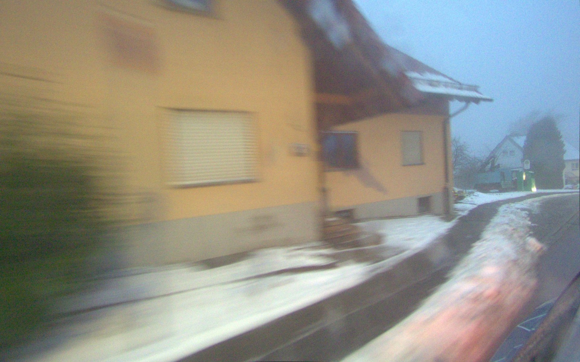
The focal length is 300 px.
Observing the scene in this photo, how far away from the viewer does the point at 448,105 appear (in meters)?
12.2

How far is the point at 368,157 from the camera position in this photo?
33.3 ft

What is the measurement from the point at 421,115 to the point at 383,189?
336 cm

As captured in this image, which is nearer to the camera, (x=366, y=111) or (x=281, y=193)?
(x=281, y=193)

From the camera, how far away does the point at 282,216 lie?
5.78 meters

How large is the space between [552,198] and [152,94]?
28.7 meters

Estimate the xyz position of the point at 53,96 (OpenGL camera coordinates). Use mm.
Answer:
(-3177, 1067, -4094)

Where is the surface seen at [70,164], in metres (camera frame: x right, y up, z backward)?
(-1.70, 0.10, -2.36)

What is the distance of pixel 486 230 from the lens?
25.5ft

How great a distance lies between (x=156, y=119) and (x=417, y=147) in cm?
970

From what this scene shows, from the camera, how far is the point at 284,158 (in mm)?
5793

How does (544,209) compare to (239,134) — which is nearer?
(239,134)

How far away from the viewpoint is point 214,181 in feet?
16.8

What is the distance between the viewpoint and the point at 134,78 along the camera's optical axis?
8.13 ft

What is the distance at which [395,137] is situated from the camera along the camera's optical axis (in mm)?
10762

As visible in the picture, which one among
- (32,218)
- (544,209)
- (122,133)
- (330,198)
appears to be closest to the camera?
(32,218)

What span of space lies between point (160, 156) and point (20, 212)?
2.65 meters

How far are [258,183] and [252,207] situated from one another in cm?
44

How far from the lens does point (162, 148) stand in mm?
4752

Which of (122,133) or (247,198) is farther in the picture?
(247,198)

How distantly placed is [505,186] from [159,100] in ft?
111

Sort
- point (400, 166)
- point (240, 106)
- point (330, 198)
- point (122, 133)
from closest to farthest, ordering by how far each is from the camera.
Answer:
point (122, 133) → point (240, 106) → point (330, 198) → point (400, 166)

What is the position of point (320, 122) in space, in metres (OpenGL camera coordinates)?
(1.04, 1.61, -9.06)
